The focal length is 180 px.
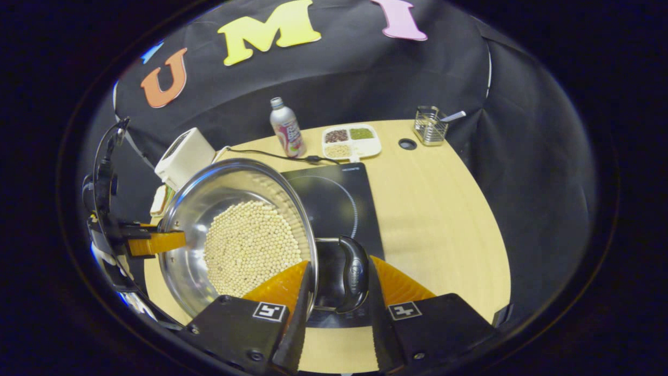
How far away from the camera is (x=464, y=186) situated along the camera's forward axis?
338 mm

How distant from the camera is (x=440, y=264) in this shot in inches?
9.63

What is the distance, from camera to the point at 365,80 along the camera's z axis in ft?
1.675

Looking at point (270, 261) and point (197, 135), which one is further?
point (197, 135)

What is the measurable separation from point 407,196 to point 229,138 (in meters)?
0.746

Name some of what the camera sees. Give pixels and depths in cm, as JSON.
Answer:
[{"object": "cooktop", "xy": [342, 202], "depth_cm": 31.5}, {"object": "pot", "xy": [237, 233], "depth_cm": 21.1}]

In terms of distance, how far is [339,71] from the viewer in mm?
478

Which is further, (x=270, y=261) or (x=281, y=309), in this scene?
(x=270, y=261)

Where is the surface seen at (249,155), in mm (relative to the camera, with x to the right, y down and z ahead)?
(-292, -131, 552)

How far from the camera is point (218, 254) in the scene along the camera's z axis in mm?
199

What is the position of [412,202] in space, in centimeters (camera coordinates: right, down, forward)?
(16.3, 3.3, 34.0)

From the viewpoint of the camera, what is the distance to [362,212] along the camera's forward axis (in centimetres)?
29.5

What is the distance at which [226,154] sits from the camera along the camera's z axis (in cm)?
59.0

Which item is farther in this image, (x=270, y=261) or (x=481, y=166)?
(x=481, y=166)

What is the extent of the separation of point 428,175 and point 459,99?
544mm

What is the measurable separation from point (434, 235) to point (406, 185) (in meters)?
0.140

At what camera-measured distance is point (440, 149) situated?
42.5cm

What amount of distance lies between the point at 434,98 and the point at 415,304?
0.783 m
